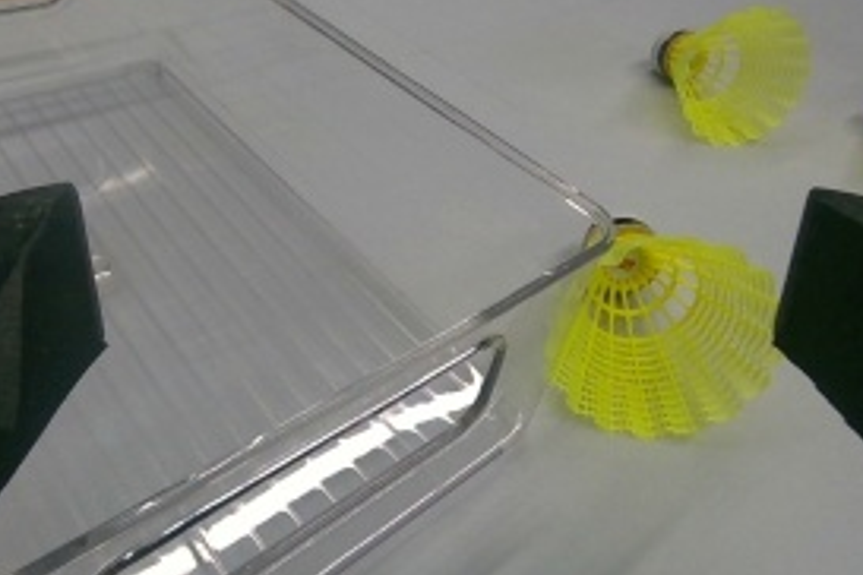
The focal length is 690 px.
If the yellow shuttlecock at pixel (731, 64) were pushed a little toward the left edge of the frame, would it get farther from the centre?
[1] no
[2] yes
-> 1
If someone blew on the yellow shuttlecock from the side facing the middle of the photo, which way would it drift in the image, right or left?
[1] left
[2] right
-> 2
